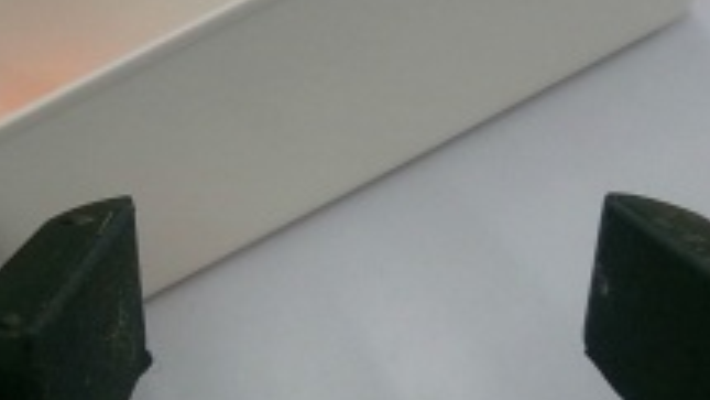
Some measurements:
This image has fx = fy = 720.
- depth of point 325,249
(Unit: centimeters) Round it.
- That's 25 centimeters.
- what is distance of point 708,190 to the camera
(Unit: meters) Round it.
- Close to 0.24 meters.
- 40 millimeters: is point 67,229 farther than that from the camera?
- Yes
